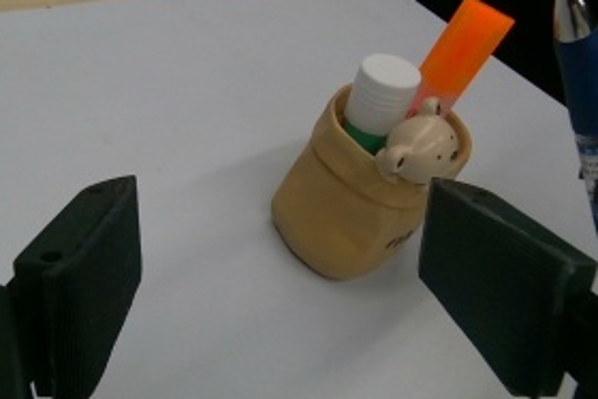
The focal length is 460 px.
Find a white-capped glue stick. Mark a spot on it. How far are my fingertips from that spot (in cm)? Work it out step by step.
Where the fingertips would meet: at (294, 231), depth ≈ 11.2 cm
White-capped glue stick: at (376, 94), depth ≈ 18.9 cm
Forward = object depth − fingertip depth = 18.9 − 11.2 = 7.7 cm
Right of the fingertips ≈ 4.1 cm
Down from the fingertips ≈ -5.1 cm
Distance = √(forward² + right² + down²) = √(7.7² + 4.1² + (-5.1)²) = 10.1 cm
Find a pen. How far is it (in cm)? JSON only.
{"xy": [592, 122], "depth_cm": 15.0}
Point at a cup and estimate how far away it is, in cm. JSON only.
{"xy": [355, 214], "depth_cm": 21.2}
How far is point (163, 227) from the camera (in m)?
0.240
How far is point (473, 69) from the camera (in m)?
0.213
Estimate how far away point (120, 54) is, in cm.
32.4
